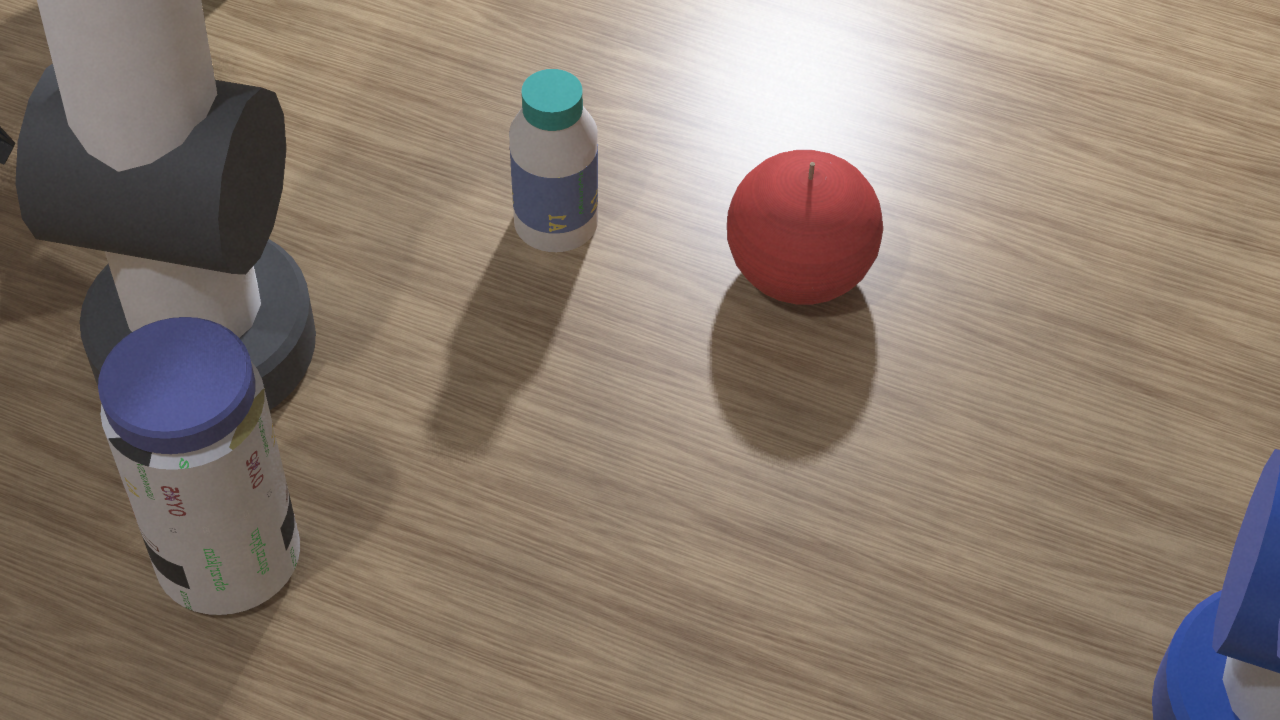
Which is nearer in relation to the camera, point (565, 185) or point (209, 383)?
point (209, 383)

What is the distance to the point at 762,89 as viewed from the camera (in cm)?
108.2

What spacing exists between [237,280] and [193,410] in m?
0.145

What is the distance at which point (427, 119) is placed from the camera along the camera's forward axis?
1.064 m

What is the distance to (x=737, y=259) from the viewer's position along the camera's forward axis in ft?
3.163

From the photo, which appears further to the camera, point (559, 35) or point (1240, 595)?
point (559, 35)

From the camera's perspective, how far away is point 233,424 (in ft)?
2.544

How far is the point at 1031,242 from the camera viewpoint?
101.7 cm

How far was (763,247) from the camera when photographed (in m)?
0.943

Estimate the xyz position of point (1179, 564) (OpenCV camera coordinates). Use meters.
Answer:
(0.252, 0.095, 0.898)

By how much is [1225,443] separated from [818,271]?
0.216 m

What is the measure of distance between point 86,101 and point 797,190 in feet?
1.112

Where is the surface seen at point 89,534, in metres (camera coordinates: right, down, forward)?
(-0.257, 0.082, 0.899)

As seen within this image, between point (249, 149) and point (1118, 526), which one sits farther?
point (1118, 526)

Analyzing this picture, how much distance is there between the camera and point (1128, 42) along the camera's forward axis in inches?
43.69

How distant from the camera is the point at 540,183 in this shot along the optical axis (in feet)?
3.171

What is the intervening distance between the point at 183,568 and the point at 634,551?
0.205m
